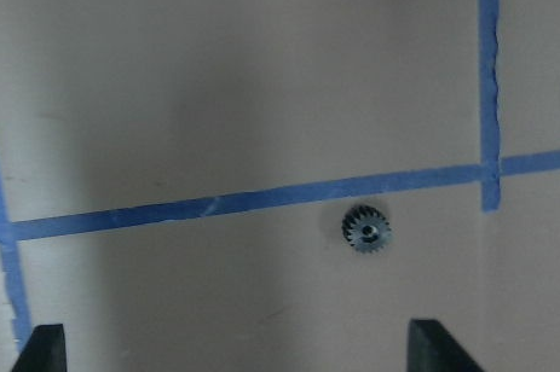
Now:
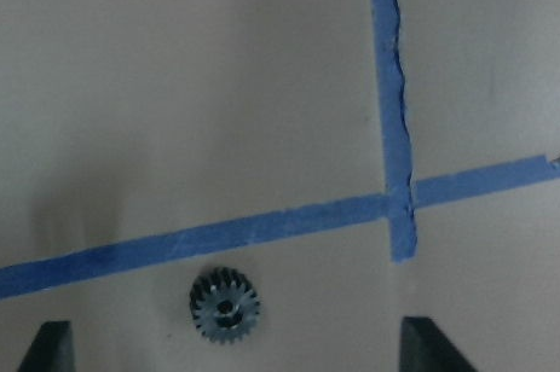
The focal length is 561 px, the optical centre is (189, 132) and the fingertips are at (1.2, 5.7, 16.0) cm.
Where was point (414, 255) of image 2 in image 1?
[498, 208]
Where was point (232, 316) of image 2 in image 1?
[371, 236]
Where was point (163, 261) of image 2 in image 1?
[327, 198]
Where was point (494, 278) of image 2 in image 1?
[557, 230]
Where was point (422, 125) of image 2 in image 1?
[509, 120]
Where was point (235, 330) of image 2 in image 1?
[373, 244]
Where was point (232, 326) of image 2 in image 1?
[372, 242]
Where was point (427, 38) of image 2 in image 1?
[516, 61]
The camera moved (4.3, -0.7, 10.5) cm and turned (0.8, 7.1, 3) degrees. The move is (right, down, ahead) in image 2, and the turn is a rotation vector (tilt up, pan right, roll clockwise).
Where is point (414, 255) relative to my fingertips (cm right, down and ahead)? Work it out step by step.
Match in image 1: (498, 208)
Lens distortion: small
Corrected for the turn = (498, 208) rotated by (-0.8, -7.1, -3) degrees = (417, 198)
Disparity in y = 198 − 255 = -57 px
Pixels from centre = 198 − 132 = 66 px
Depth = (focal length × move down − pixels from centre × move ahead) / disparity = (561 × (-0.7) − 66 × 10.5) / (-57) = (-392.7 − 693) / (-57) = -1085.7 / (-57) = 19.0 cm
Right of the camera = (x − centre x) × depth / focal length = (414 − 189) × 19.0 / 561 = 7.6 cm
Down from the camera = (y − centre y) × depth / focal length = (255 − 132) × 19.0 / 561 = 4.2 cm
From the fingertips = (right, down, depth) − fingertips = (7.6, 4.2, 19.0) − (1.2, 5.7, 16.0) = (6.4, -1.5, 3.0) cm
Between the fingers? no
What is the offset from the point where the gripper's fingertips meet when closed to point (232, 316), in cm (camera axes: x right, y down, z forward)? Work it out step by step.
Match in image 1: (371, 236)
Lens distortion: small
Corrected for the turn = (371, 236) rotated by (-0.8, -7.1, -3) degrees = (302, 233)
Disparity in y = 233 − 316 = -83 px
Pixels from centre = 233 − 132 = 101 px
Depth = (focal length × move down − pixels from centre × move ahead) / disparity = (561 × (-0.7) − 101 × 10.5) / (-83) = (-392.7 − 1060.5) / (-83) = -1453.2 / (-83) = 17.5 cm
Right of the camera = (x − centre x) × depth / focal length = (232 − 189) × 17.5 / 561 = 1.3 cm
Down from the camera = (y − centre y) × depth / focal length = (316 − 132) × 17.5 / 561 = 5.7 cm
From the fingertips = (right, down, depth) − fingertips = (1.3, 5.7, 17.5) − (1.2, 5.7, 16.0) = (0.1, 0.0, 1.5) cm
Between the fingers? maybe
